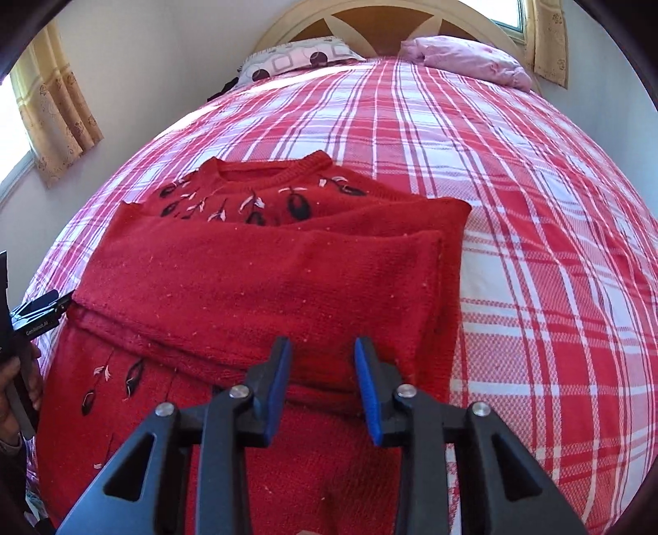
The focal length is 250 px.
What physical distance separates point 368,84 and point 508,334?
0.669m

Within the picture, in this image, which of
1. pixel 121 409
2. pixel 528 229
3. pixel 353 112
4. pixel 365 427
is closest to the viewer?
pixel 365 427

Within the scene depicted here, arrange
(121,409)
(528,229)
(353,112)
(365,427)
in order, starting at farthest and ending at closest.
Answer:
(353,112) → (528,229) → (121,409) → (365,427)

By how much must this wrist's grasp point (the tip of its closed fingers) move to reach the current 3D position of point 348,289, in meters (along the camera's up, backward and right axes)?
(0.032, -0.006, 0.013)

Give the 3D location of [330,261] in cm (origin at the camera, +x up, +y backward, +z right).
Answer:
(1.2, -15.2, 0.5)

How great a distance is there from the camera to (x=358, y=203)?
0.617ft

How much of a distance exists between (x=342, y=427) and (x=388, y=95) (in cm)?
57.9

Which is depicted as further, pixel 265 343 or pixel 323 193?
pixel 323 193

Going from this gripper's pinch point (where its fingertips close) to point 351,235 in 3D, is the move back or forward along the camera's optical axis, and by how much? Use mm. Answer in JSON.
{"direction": "forward", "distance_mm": 37}

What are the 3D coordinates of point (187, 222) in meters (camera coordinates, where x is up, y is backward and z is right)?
(0.057, -0.216, -0.131)

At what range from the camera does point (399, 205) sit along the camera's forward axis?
172 mm

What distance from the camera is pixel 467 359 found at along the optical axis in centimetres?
11.9

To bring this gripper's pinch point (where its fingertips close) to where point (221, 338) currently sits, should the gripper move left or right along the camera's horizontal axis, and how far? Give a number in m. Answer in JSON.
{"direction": "left", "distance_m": 0.059}

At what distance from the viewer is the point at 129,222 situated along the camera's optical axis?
9.57 inches

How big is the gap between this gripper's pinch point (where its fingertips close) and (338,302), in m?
0.027

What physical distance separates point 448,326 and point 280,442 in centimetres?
10.4

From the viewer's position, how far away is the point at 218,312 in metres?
0.146

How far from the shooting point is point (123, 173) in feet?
1.447

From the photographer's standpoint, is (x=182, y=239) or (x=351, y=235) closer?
(x=351, y=235)

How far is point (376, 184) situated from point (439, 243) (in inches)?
4.37

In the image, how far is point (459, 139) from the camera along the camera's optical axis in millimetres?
270

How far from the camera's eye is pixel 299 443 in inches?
4.07

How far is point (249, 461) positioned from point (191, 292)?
0.377 ft

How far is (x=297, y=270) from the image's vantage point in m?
0.153

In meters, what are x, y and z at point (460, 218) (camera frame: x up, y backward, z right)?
(0.046, -0.160, 0.100)

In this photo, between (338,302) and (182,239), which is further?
(182,239)

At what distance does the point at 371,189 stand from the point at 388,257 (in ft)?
0.336
